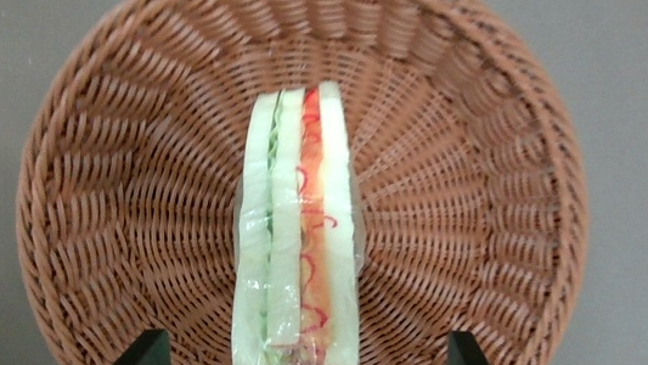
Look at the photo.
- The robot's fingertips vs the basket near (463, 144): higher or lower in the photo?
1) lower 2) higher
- 1) lower
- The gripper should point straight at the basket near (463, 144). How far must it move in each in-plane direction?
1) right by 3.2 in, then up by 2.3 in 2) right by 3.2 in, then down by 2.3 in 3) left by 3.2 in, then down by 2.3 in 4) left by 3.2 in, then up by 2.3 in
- 1) right by 3.2 in, then up by 2.3 in
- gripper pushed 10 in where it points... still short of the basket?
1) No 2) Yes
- 1) No
